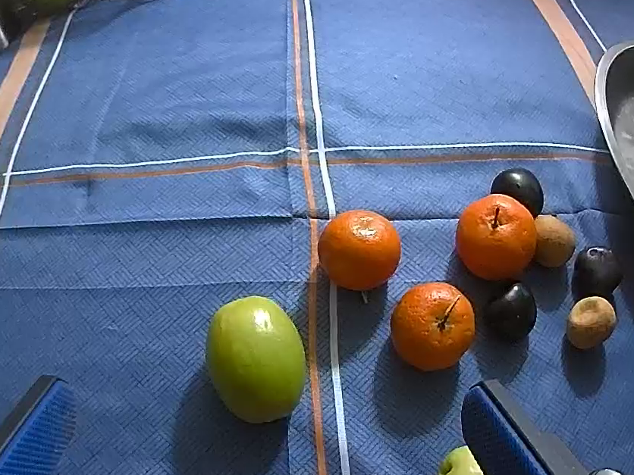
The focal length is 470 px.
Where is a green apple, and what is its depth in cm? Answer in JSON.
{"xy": [254, 347], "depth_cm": 17.1}
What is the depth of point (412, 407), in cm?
18.5
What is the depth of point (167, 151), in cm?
26.3
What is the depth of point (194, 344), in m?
0.209
